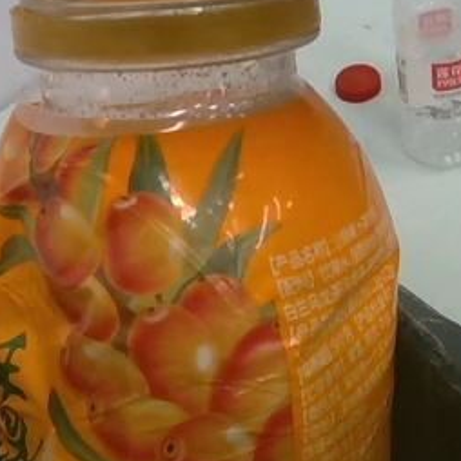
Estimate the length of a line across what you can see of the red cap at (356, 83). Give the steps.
Actual size: about 3.9 cm
Edges: (334, 83), (380, 83)
Size in the image = 380 - 334 = 46 px
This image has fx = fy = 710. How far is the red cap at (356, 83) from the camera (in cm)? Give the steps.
Distance = focal length * actual size / size in the image = 710 * 3.9 / 46 = 60.2 cm
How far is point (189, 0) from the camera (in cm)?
8.2
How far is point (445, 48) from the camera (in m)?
0.47
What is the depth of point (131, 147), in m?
0.09
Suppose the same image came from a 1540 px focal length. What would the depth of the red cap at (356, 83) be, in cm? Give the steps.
Distance = focal length * actual size / size in the image = 1540 * 3.9 / 46 = 130.6 cm
